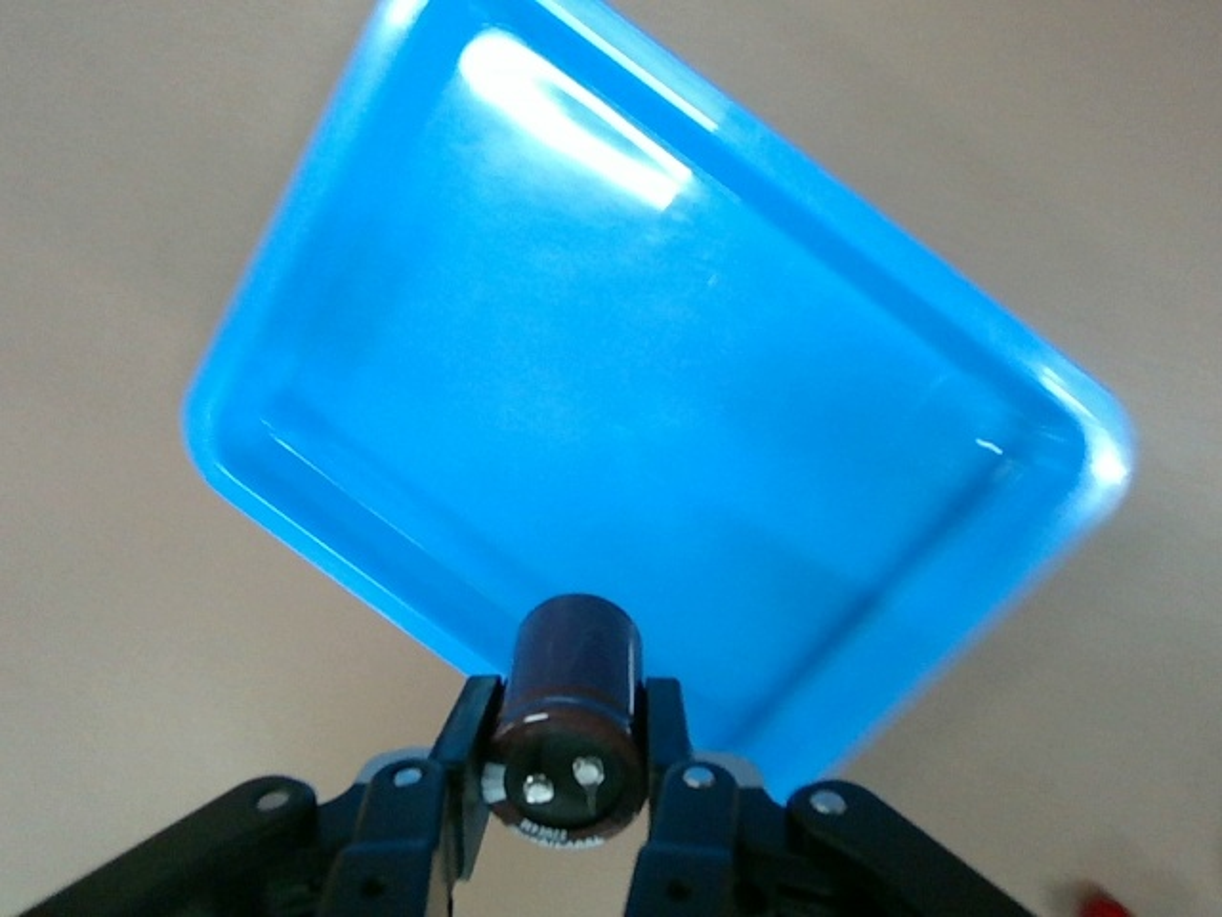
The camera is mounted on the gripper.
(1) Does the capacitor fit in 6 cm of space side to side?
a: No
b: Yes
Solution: b
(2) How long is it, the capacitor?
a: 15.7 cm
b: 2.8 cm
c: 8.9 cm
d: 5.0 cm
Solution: d
